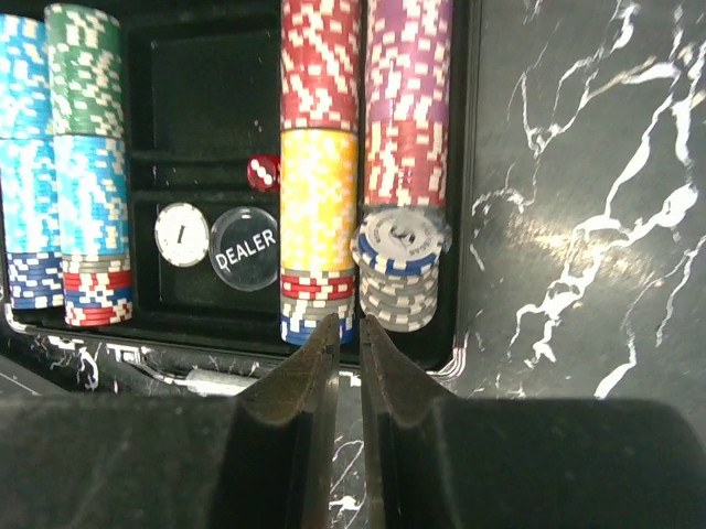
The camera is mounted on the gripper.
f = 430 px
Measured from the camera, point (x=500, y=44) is 9 inches away.
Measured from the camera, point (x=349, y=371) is 9 inches away.
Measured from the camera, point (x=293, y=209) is 8 inches away.
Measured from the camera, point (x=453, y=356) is 8 inches away.
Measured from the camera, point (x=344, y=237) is 8 inches away.
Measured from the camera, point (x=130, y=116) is 10 inches away.
